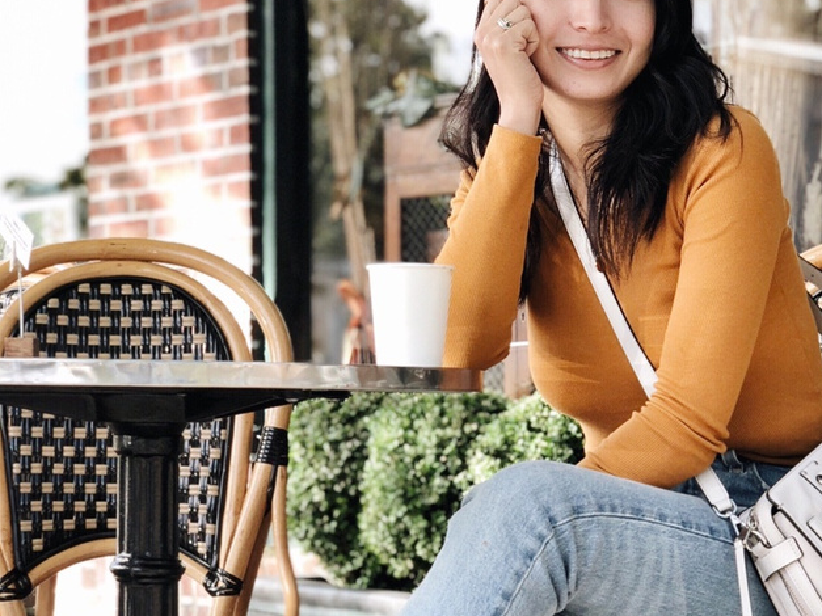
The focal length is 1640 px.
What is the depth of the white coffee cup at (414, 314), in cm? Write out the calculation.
Edges: (409, 262), (409, 367)
Physical size ≈ 11.4 cm
Apparent size = 367 − 262 = 105 px
Depth = focal length × physical size / apparent size = 1640 × 11.4 / 105 = 178.1 cm
